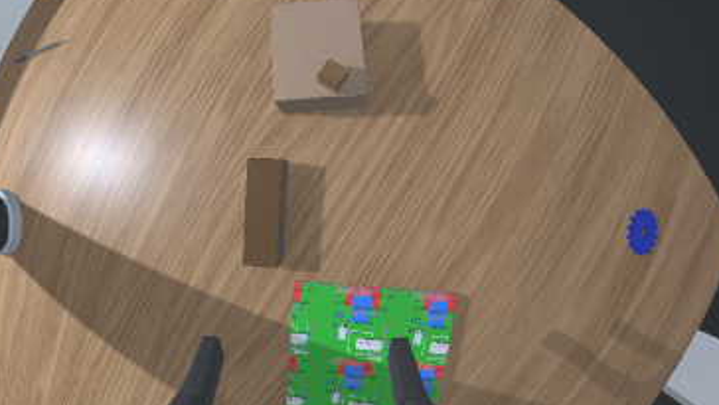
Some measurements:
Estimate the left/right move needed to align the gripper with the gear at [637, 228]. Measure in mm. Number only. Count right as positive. 371
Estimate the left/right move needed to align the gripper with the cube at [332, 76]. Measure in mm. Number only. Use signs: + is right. 15
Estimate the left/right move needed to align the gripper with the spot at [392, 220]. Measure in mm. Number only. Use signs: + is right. 71
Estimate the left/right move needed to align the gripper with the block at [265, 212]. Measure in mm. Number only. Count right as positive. -42
